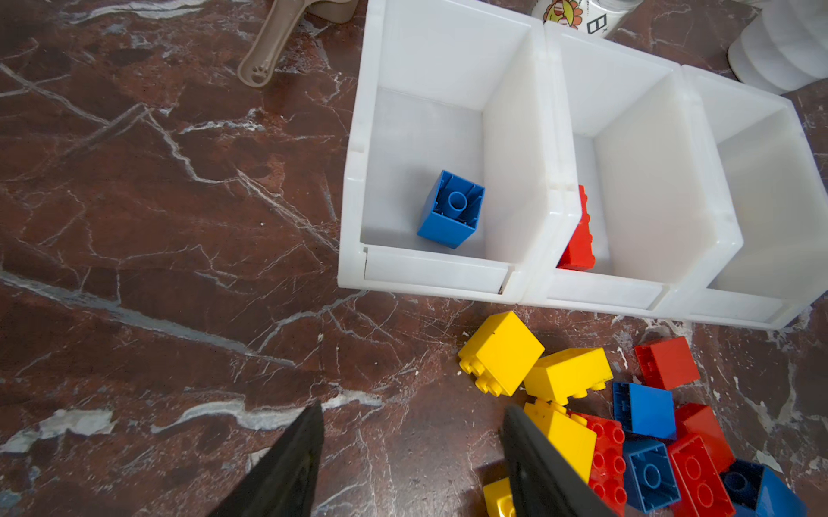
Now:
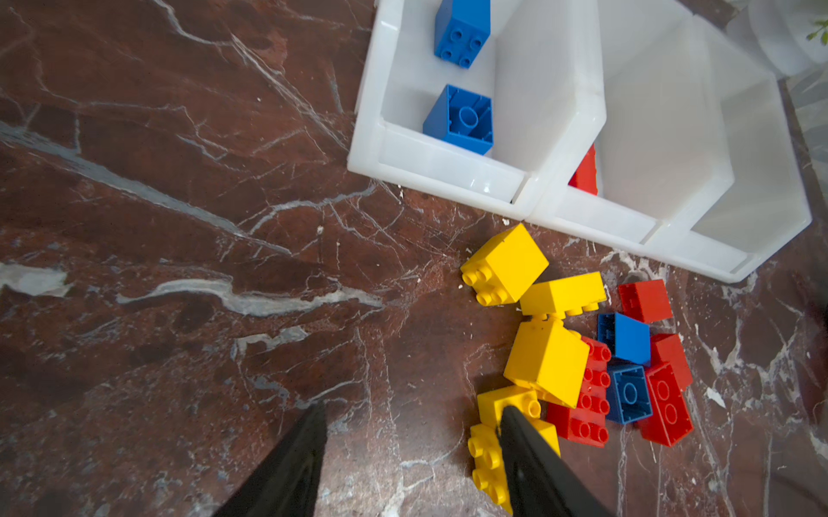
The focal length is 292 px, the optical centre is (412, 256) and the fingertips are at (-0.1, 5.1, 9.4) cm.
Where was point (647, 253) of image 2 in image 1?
[658, 316]
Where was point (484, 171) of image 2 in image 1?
[467, 270]
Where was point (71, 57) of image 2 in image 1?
[113, 221]
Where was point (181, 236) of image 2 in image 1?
[200, 364]
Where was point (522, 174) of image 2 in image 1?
[506, 267]
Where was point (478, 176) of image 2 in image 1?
[462, 276]
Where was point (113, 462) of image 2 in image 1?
out of view
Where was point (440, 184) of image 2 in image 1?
[425, 287]
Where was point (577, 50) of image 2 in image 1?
[547, 149]
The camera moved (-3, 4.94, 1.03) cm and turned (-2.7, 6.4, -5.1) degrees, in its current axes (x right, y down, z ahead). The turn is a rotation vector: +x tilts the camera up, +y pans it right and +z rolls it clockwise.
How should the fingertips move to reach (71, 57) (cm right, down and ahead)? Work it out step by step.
Match in image 1: (113, 221)
Lens distortion: small, but non-square pixels can throw off triangulation
Depth by eye ≈ 14.9 cm
Right of the camera ≈ -17.5 cm
Down from the camera ≈ -9.5 cm
From the fingertips = (right, down, depth) − fingertips = (-17.5, -9.5, 14.9) − (-0.1, 5.1, 9.4) = (-17.4, -14.6, 5.5) cm
If I closed now, would that point be between the fingertips? no
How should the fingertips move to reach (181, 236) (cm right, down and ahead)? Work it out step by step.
Match in image 1: (200, 364)
Lens distortion: small, but non-square pixels can throw off triangulation
Depth by eye ≈ 15.0 cm
Right of the camera = (x − centre x) × depth / focal length = (181 − 412) × 15.0 / 292 = -11.9 cm
Down from the camera = (y − centre y) × depth / focal length = (236 − 256) × 15.0 / 292 = -1.0 cm
From the fingertips = (right, down, depth) − fingertips = (-11.9, -1.0, 15.0) − (-0.1, 5.1, 9.4) = (-11.8, -6.1, 5.6) cm
If I closed now, would that point be between the fingertips? no
